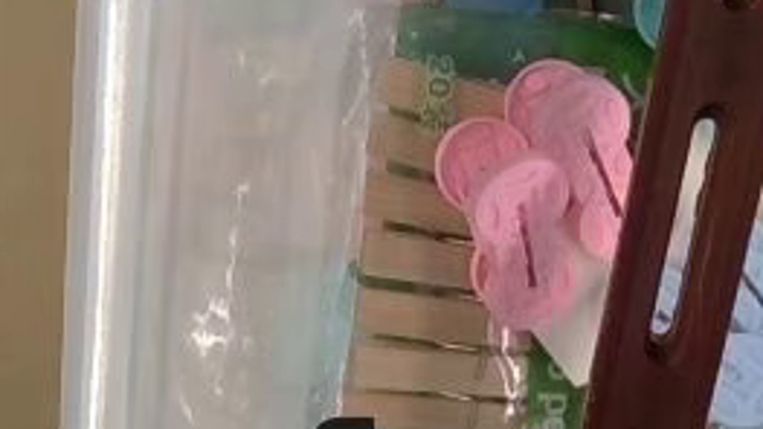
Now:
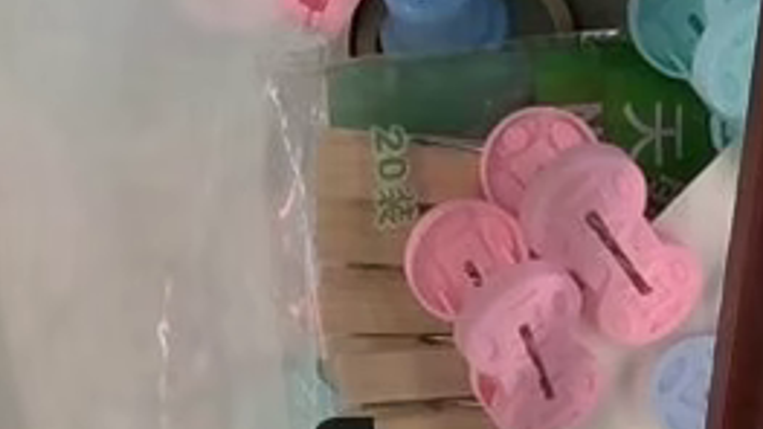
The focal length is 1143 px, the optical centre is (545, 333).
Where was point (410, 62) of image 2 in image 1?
[466, 11]
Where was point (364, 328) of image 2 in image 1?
[394, 218]
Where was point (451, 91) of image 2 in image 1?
[494, 35]
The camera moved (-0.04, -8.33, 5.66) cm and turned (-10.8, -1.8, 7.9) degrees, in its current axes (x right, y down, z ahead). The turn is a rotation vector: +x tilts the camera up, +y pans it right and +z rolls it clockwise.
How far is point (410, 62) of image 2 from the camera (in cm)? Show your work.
Same point in image 1: (466, 11)
Lens distortion: small
Corrected for the turn = (466, 11) rotated by (10.8, 1.8, -7.9) degrees = (435, -223)
Parallax in y = -223 - 62 = -285 px
Pixels from centre = -223 - 333 = -556 px
Depth = (focal length · move down - pixels from centre · move ahead) / parallax = (1143 · (-8.33) - (-556) · 5.66) / (-285) = (-9521.19 - (-3146.96)) / (-285) = -6374.23 / (-285) = 22.4 cm
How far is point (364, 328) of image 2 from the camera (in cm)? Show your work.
Same point in image 1: (394, 218)
Lens distortion: small
Corrected for the turn = (394, 218) rotated by (10.8, 1.8, -7.9) degrees = (396, 16)
Parallax in y = 16 - 328 = -312 px
Pixels from centre = 16 - 333 = -317 px
Depth = (focal length · move down - pixels from centre · move ahead) / parallax = (1143 · (-8.33) - (-317) · 5.66) / (-312) = (-9521.19 - (-1794.22)) / (-312) = -7726.97 / (-312) = 24.8 cm
